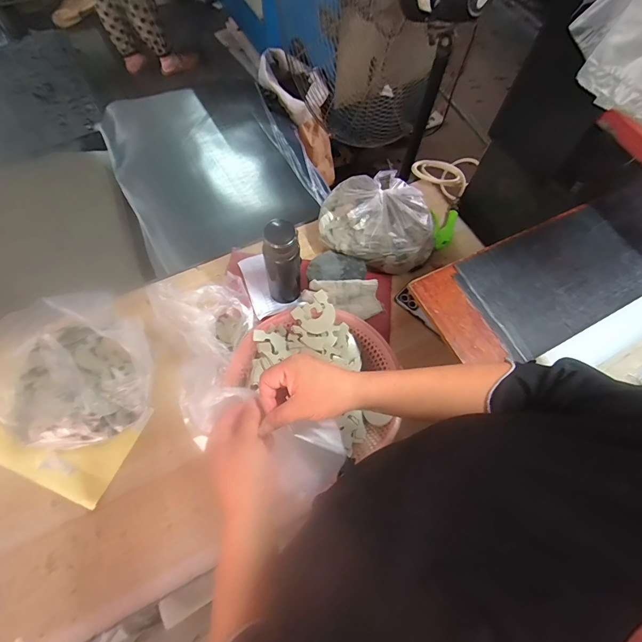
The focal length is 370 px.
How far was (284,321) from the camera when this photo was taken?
0.759m

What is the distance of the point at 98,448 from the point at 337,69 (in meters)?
1.720

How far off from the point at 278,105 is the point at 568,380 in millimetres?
1689

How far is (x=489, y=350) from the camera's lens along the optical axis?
564mm

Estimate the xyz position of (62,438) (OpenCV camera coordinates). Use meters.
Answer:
(-0.467, 0.212, 0.668)

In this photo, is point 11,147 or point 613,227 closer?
point 613,227

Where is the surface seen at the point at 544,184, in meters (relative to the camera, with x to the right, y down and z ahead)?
(0.473, -0.289, 0.785)

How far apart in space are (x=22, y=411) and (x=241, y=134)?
119.8 centimetres

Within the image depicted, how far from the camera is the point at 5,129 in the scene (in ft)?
6.166

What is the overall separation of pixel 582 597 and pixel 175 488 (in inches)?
26.66

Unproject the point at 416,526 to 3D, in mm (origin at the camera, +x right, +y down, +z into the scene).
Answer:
(76, 163, 294)

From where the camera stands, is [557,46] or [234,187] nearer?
[557,46]

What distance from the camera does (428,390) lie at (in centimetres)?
38.2

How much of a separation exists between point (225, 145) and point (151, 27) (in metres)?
1.407

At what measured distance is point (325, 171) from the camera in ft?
6.346

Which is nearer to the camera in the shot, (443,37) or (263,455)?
(263,455)

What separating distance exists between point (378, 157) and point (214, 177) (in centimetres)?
119.8

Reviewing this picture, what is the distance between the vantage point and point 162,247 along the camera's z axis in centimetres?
134.7

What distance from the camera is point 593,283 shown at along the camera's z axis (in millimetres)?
623

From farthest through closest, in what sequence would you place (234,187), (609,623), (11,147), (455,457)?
(11,147) → (234,187) → (455,457) → (609,623)

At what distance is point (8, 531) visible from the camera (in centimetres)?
64.8

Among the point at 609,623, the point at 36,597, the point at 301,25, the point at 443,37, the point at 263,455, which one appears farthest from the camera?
the point at 301,25

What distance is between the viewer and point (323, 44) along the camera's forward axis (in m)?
1.569
